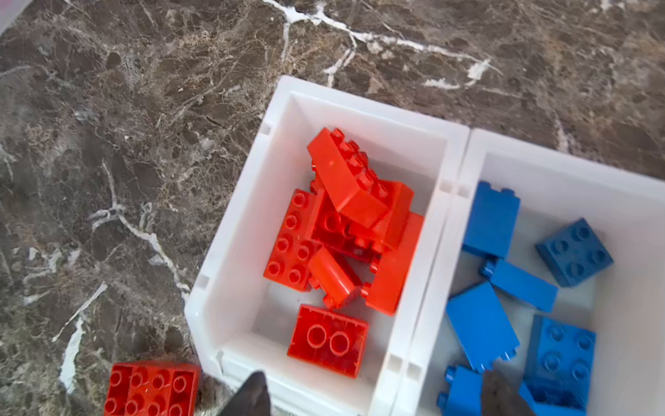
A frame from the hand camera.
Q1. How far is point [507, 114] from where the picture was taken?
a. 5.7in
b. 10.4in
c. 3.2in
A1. b

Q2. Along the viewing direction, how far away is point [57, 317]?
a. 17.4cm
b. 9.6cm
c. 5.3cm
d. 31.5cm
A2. d

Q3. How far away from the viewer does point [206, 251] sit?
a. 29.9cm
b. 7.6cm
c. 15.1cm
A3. a

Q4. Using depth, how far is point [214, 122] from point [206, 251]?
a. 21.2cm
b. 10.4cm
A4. b

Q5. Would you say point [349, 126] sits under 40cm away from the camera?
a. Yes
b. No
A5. a

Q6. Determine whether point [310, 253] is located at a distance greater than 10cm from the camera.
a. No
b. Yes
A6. b

